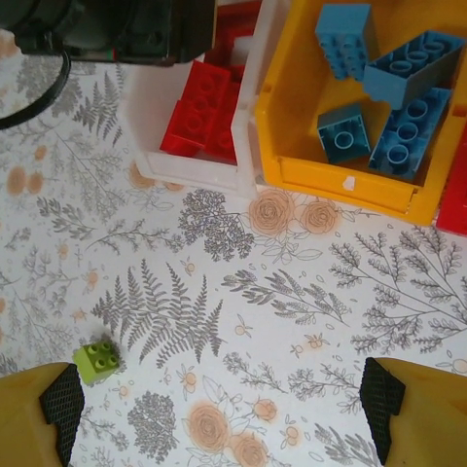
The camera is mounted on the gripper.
[request] If the true camera distance of the light blue studded plastic brick at (344, 29) were mistakenly recorded as the distance of the lime green lego at (95, 360), would the recorded value for the lime green lego at (95, 360) be too high or too low?
[A] too low
[B] too high
[reply] A
[request] Which would survive longer if the image were gradually cropped from the left: the light blue studded plastic brick at (344, 29) or the lime green lego at (95, 360)?
[A] the light blue studded plastic brick
[B] the lime green lego
[reply] A
[request] Working up from the photo's lower edge, would the light blue studded plastic brick at (344, 29) be met sooner than the lime green lego at (95, 360)?
[A] no
[B] yes
[reply] A
[request] Switching this landscape shot to portrait by rotating it 90 degrees to the right, is the lime green lego at (95, 360) above or below the light blue studded plastic brick at (344, 29)?
[A] below
[B] above
[reply] B
